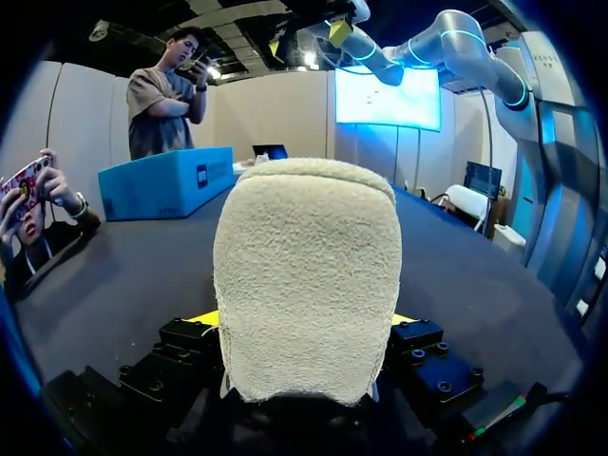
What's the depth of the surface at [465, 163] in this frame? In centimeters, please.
181.3
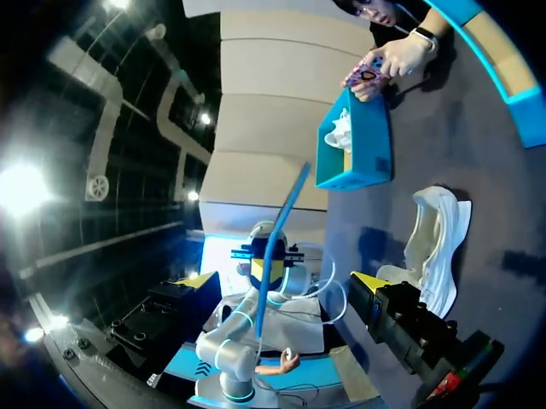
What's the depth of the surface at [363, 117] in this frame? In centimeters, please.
44.3
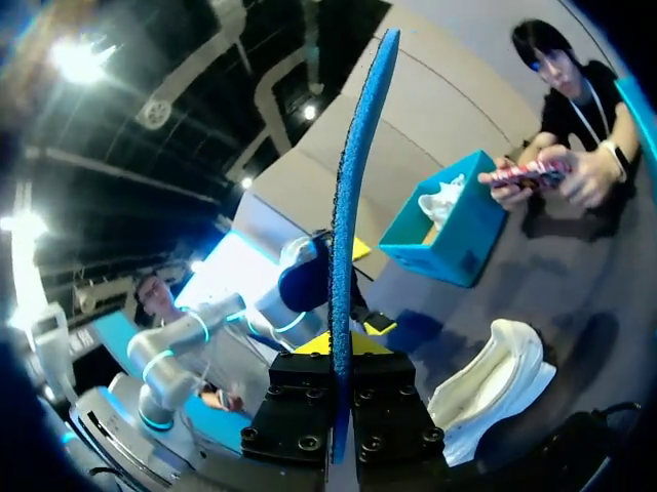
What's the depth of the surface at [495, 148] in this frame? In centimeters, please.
157.3
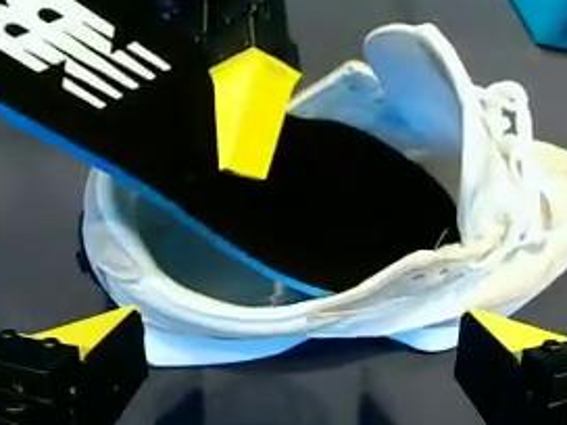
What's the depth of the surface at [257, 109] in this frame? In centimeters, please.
13.7
